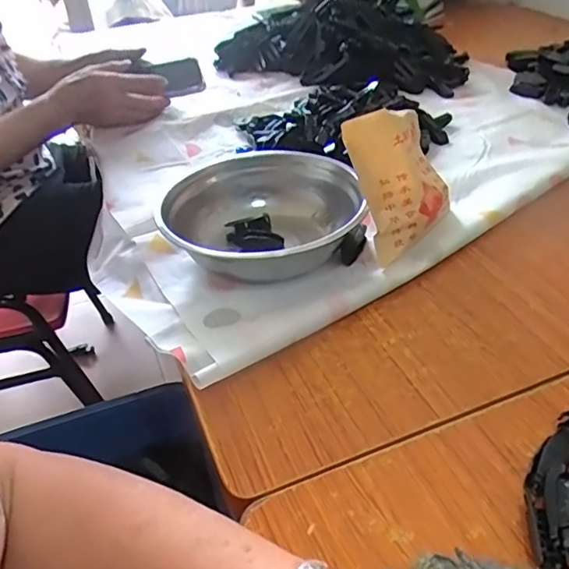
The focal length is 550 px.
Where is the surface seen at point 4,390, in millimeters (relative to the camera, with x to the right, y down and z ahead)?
(-480, 181, 938)

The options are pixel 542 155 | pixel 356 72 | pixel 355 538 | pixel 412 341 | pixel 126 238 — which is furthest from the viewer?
pixel 356 72

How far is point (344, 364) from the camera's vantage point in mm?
441

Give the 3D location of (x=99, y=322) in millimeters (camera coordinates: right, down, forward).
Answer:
(-452, 92, 1336)

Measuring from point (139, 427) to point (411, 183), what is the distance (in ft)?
1.81

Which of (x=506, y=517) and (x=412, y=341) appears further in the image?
(x=412, y=341)

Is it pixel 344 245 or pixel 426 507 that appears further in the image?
pixel 344 245

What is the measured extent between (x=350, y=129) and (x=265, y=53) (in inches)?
21.98

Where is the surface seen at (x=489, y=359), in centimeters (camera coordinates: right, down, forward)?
(16.5, 6.1, 44.2)

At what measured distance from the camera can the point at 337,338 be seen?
1.525 ft

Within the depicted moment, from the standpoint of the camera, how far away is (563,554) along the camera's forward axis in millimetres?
309

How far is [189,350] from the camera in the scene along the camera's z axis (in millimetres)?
436

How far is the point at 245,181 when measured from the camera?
1.998ft

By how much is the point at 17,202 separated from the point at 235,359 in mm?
545

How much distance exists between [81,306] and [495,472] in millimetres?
1140

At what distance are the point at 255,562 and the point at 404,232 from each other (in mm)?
345

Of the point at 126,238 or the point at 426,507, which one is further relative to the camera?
the point at 126,238

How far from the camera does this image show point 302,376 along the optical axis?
43.2cm

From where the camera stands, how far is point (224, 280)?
0.52 m

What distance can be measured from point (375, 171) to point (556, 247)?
20.4 centimetres

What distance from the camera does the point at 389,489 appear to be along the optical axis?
0.36 meters

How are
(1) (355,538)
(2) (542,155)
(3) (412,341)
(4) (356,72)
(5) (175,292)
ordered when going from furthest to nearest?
(4) (356,72) > (2) (542,155) > (5) (175,292) > (3) (412,341) > (1) (355,538)

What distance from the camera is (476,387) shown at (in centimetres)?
41.8
